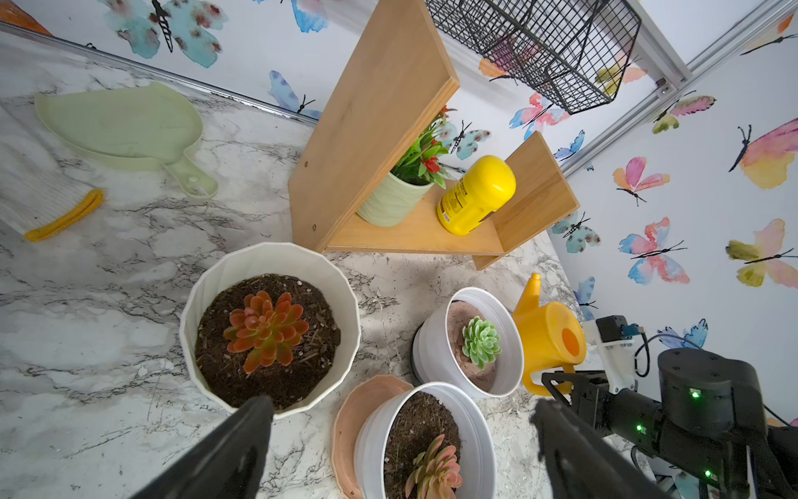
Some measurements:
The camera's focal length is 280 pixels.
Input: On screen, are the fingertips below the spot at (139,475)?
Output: No.
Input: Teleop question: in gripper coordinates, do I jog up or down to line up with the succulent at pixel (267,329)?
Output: Go down.
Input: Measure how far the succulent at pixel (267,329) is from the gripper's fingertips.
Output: Close to 0.184 m.
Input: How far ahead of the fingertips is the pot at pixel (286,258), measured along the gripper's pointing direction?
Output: 0.186 m along the approach axis.
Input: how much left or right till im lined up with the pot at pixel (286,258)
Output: For the pot at pixel (286,258): 0.116 m left.
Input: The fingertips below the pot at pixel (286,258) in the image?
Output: Yes.
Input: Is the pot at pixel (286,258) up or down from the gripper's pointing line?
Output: Move down.
